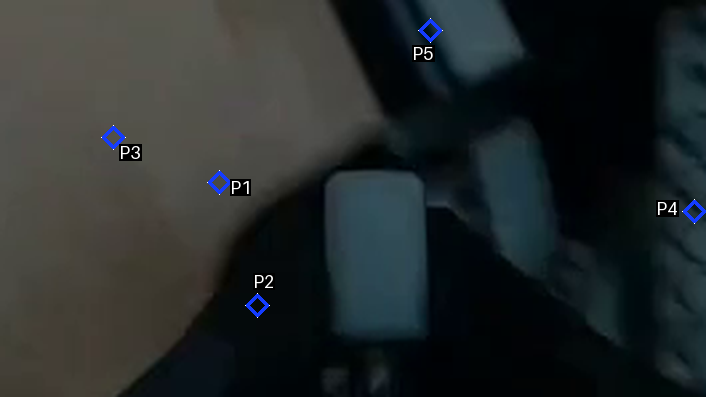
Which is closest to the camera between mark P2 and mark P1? Mark P2.
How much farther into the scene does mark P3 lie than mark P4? 50 mm.
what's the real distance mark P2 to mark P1 128 mm.
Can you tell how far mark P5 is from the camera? 245 mm.
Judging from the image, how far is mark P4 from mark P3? 117 mm.
